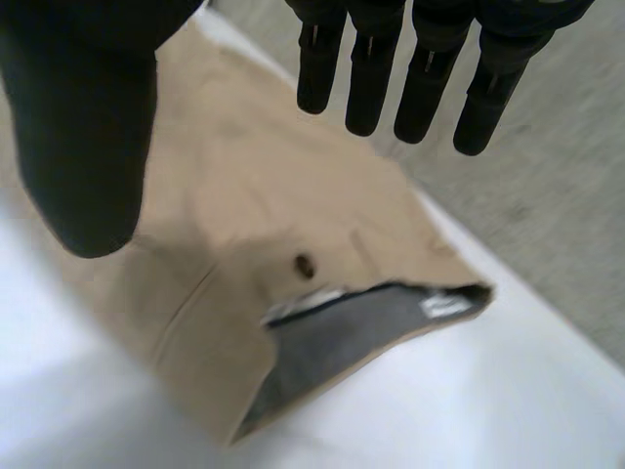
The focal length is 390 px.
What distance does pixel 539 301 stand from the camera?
0.554m

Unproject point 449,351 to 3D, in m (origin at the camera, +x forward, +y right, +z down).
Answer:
(0.306, 0.112, 0.096)

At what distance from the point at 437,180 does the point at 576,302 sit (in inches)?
10.57

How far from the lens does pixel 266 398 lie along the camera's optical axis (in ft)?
0.609

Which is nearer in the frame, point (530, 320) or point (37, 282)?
point (37, 282)

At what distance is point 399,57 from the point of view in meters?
0.636

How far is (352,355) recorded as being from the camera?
0.240m

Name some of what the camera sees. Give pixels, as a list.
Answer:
- waistband (371, 313)

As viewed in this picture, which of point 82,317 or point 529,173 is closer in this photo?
point 82,317

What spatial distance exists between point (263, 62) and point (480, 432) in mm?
718

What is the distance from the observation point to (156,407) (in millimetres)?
160

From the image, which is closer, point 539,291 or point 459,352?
point 459,352

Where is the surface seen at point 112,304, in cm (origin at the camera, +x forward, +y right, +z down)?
(17.1, -8.8, 3.3)

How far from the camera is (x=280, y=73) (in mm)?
762

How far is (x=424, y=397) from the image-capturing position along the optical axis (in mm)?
250

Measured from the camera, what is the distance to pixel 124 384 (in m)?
0.160

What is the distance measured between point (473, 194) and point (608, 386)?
0.991ft

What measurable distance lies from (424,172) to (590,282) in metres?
0.286
